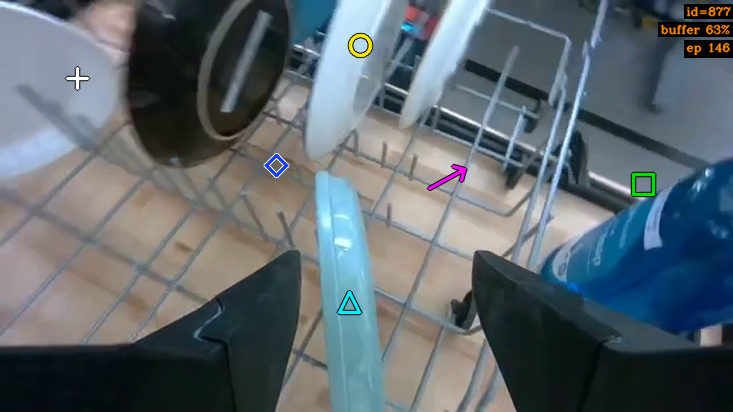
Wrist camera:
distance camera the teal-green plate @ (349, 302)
150 mm
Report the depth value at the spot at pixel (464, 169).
403 mm
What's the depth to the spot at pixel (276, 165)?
435 mm
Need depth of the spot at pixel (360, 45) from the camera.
250 mm
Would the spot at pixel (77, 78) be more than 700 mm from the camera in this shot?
no
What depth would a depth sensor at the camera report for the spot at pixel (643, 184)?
1462 mm
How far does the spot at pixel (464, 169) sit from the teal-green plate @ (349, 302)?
287 mm
